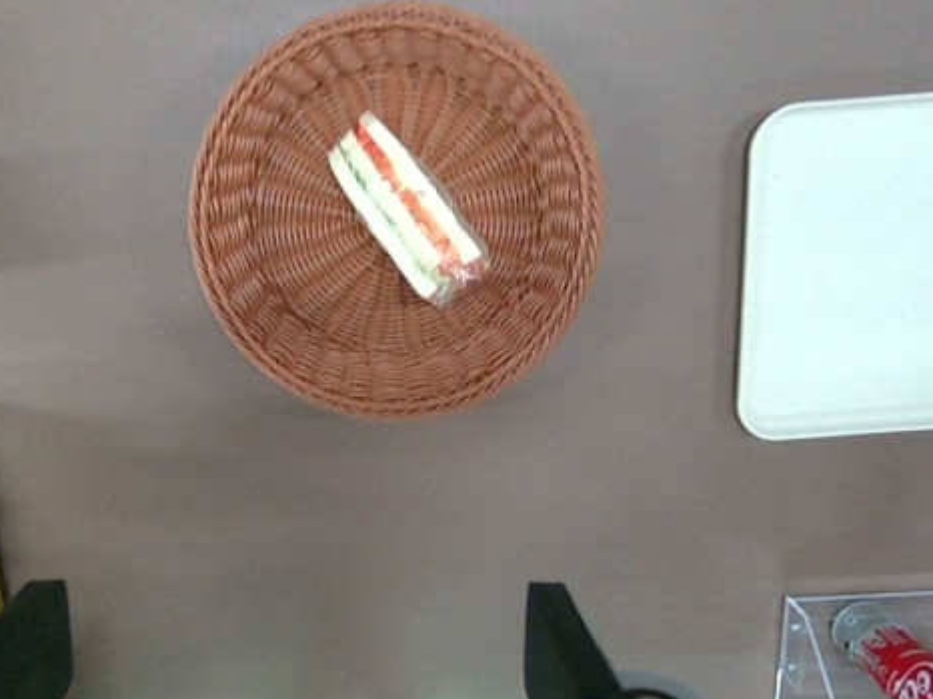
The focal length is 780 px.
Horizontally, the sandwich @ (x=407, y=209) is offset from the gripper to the right.
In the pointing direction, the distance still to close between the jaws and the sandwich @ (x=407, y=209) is 37 centimetres.
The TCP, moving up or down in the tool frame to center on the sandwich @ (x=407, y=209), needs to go 8 centimetres up.
